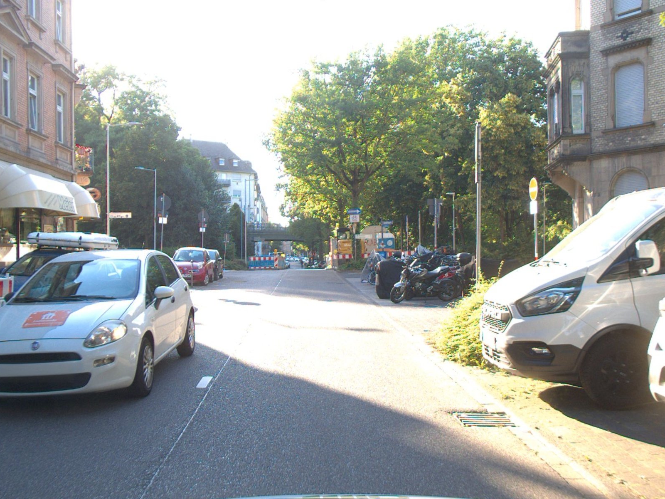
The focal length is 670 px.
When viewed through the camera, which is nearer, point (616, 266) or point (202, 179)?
point (616, 266)

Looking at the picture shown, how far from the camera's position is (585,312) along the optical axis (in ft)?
20.8

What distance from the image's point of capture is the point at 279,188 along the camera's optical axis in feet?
181

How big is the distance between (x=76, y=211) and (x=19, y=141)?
2883mm

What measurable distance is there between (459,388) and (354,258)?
33511 mm

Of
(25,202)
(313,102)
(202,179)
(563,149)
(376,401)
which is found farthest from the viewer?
(202,179)

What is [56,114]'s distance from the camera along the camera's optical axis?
25334 mm

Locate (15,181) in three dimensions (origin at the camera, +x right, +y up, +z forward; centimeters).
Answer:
(-945, 192, 1980)

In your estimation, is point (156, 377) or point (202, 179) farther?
point (202, 179)

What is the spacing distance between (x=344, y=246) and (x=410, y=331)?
33.9m

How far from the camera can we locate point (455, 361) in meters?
9.08

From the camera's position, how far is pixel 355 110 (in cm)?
3565

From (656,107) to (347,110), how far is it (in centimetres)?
1623

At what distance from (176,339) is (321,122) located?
96.3 feet

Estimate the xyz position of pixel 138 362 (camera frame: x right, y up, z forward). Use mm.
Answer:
(-1990, -1107, 6848)

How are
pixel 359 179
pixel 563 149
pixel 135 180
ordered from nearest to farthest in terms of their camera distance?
1. pixel 563 149
2. pixel 359 179
3. pixel 135 180

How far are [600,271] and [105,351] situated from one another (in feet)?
15.8

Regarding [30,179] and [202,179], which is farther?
[202,179]

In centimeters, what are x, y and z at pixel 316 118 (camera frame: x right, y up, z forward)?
(-88, 699, 3749)

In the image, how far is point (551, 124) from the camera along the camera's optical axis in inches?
1117

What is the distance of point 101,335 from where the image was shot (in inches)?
262

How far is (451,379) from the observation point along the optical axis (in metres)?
7.97

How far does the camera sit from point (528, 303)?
663 cm
